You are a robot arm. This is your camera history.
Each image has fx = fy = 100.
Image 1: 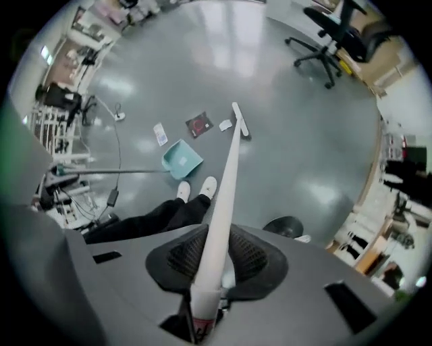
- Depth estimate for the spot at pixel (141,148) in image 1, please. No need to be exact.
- The z-distance from the camera to the spot at pixel (141,148) in image 1 is 34 inches.
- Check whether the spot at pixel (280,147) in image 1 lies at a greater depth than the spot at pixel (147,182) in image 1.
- no
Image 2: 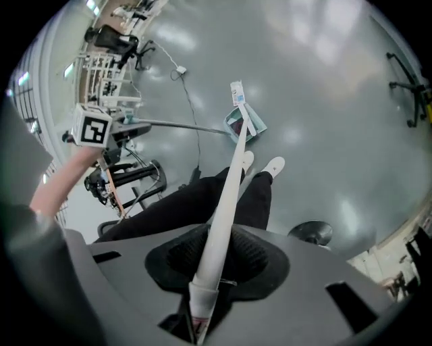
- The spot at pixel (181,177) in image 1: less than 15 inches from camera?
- no
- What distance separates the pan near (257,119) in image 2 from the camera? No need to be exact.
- The camera is separated from the pan near (257,119) in image 2 by 27 inches.
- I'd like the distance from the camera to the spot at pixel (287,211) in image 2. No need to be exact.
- The z-distance from the camera to the spot at pixel (287,211) in image 2 is 29 inches.
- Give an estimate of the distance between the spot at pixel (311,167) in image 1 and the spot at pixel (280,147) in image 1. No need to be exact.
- The real-world distance between the spot at pixel (311,167) in image 1 and the spot at pixel (280,147) in image 1 is approximately 13 inches.
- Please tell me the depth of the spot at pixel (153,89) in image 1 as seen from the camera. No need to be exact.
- The camera is separated from the spot at pixel (153,89) in image 1 by 31 inches.
